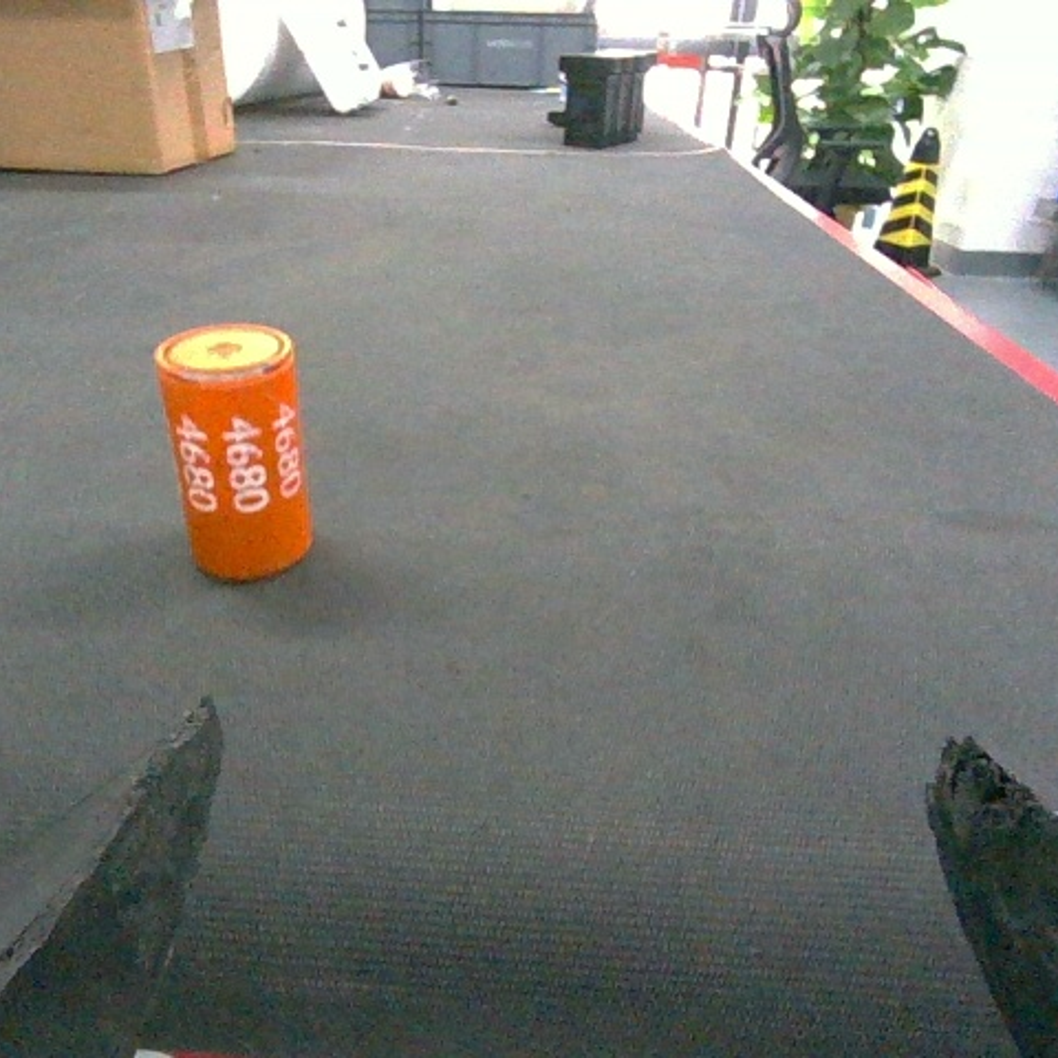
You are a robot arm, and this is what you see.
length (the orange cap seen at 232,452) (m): 0.095
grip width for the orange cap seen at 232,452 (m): 0.046
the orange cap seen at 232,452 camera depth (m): 0.310
